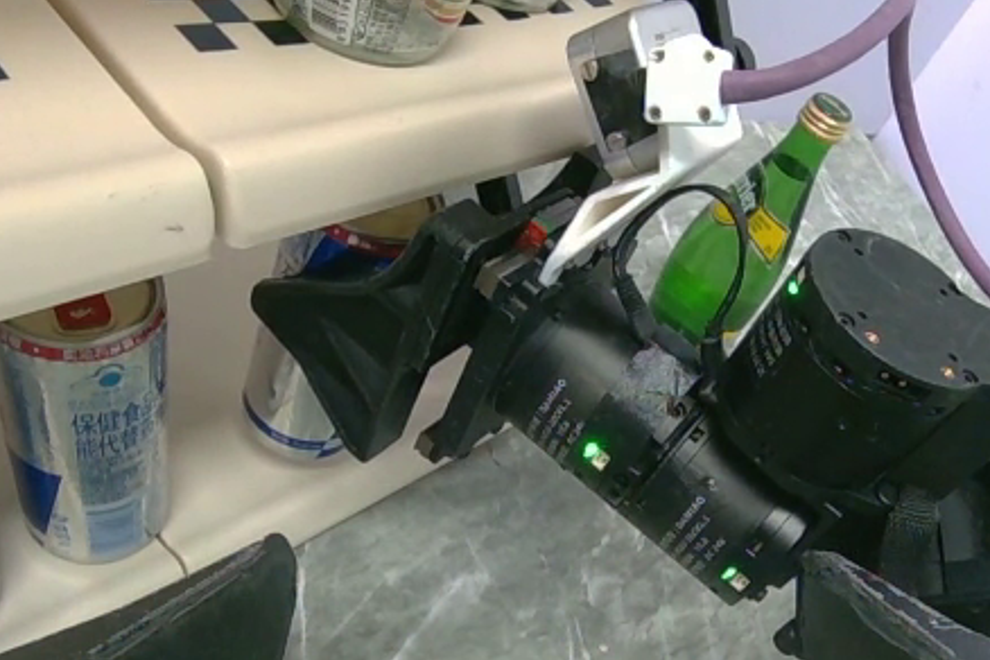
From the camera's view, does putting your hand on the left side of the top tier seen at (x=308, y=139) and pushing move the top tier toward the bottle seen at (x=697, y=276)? yes
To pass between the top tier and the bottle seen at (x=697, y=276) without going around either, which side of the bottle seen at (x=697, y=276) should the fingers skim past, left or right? left
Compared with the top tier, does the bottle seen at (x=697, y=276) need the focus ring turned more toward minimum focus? no
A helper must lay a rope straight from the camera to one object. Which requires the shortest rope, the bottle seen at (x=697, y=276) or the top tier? the top tier
